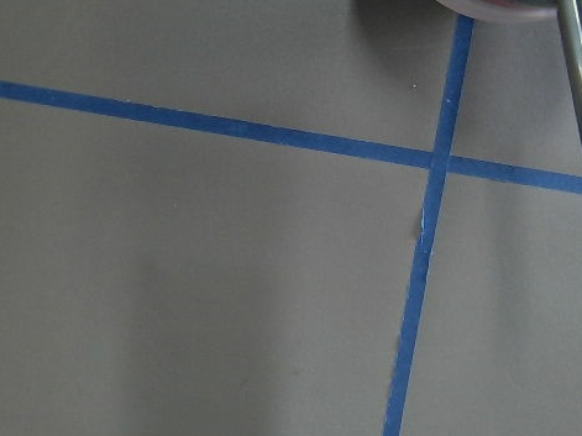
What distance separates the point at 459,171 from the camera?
0.34 m

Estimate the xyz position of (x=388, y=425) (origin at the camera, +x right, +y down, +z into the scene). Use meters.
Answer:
(0.059, 0.126, 0.342)

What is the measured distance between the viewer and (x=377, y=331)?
13.44 inches

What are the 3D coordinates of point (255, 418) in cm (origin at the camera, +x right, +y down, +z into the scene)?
(-2.2, 12.2, 34.8)

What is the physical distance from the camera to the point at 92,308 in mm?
354

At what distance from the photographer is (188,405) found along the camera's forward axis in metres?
0.35

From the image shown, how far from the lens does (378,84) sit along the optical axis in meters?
0.34

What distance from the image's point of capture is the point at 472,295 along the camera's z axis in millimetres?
337

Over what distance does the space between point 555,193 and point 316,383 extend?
18.3cm

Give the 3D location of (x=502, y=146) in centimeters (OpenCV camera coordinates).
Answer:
(12.5, -4.3, 33.4)

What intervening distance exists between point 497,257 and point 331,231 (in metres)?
0.10

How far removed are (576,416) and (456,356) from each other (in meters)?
0.08

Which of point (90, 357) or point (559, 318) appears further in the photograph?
point (90, 357)

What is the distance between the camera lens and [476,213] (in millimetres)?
336

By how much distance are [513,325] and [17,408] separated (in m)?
0.31

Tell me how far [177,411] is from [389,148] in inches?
8.10

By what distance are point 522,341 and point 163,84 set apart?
0.868 feet

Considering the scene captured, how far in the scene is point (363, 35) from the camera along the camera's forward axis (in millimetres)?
339

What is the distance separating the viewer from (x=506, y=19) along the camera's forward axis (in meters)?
0.28
